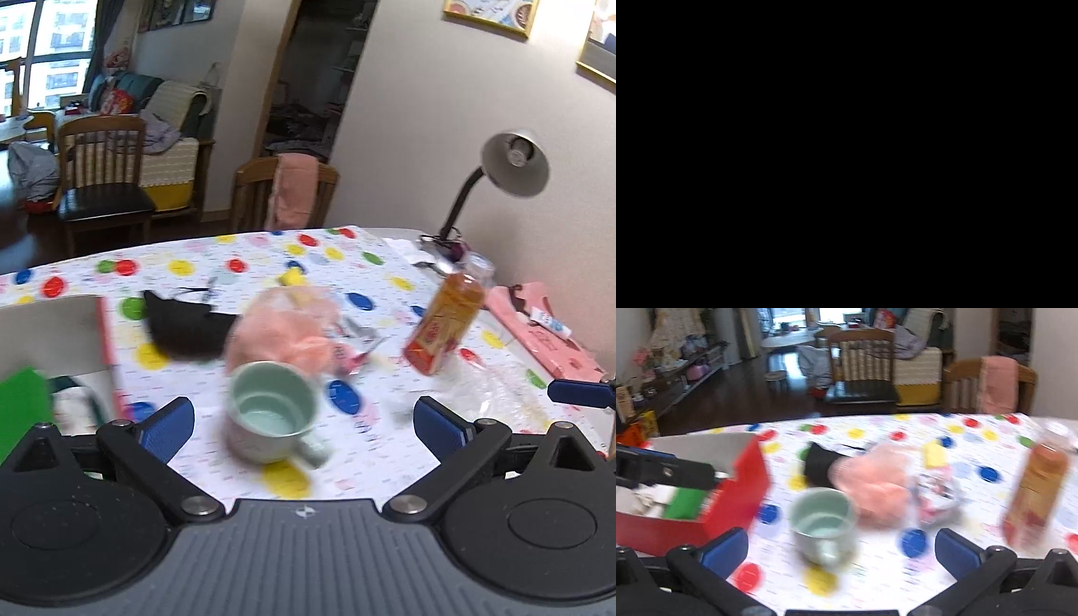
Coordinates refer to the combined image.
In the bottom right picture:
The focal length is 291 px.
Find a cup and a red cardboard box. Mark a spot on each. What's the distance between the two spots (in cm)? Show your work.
Cup: pixel (822, 525), depth ≈ 39.9 cm
Red cardboard box: pixel (694, 525), depth ≈ 30.1 cm
Offset across the image ≈ 14.5 cm
Depth offset = 39.9 − 30.1 = 9.8 cm
Straight-line distance = √(offset across the image² + depth offset²) = √(14.5² + 9.8²) = 17.5 cm
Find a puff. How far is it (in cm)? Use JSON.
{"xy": [876, 485], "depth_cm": 38.1}
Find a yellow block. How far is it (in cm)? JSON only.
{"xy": [934, 453], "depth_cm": 51.9}
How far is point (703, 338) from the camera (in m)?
3.585
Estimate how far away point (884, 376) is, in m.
1.843
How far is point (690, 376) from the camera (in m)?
3.226
